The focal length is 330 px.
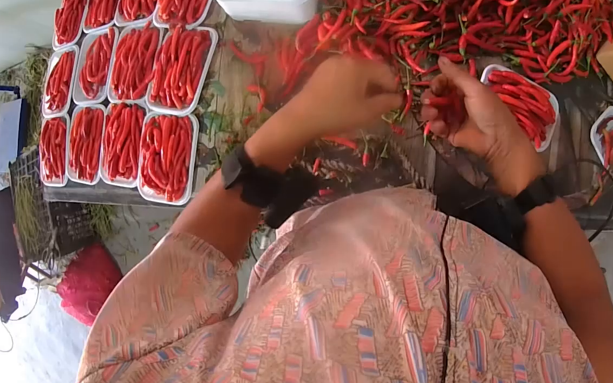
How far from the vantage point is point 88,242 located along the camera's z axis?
4.150 feet

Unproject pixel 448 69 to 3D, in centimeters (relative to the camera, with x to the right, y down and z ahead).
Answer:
(14.0, -12.7, 30.1)

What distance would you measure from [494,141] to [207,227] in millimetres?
289

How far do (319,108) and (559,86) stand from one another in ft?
1.31

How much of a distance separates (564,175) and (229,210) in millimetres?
488

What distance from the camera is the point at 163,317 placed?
0.704 ft

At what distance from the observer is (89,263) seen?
116.3 cm

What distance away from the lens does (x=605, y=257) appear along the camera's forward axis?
1088 millimetres

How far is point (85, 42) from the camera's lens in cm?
46.1

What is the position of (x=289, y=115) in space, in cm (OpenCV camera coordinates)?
(-1.6, -6.9, 29.5)

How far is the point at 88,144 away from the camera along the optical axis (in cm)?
46.5

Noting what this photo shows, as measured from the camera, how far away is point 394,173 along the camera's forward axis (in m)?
0.44

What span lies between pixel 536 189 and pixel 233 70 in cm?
41.2

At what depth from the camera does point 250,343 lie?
16.5 cm

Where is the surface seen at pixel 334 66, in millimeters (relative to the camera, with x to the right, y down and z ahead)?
(23, -117, 295)

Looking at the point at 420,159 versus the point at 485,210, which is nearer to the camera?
the point at 485,210

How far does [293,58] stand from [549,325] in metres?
0.42

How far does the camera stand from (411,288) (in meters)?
0.17

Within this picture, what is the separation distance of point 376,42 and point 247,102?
195 millimetres
